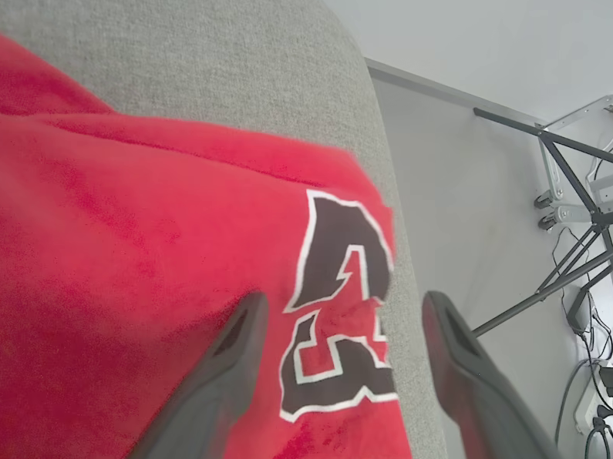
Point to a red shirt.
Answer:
(35, 268)

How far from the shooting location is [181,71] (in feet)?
0.690

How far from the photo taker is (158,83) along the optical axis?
0.202 metres

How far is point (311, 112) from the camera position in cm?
24.3

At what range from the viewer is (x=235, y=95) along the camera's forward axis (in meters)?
0.223

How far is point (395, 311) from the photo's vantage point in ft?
0.734

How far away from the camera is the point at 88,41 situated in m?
0.191

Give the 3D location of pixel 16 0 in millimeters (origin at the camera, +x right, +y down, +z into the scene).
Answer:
(-132, -105, 180)

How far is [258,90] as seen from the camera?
0.230 m

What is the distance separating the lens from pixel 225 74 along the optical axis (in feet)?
0.732
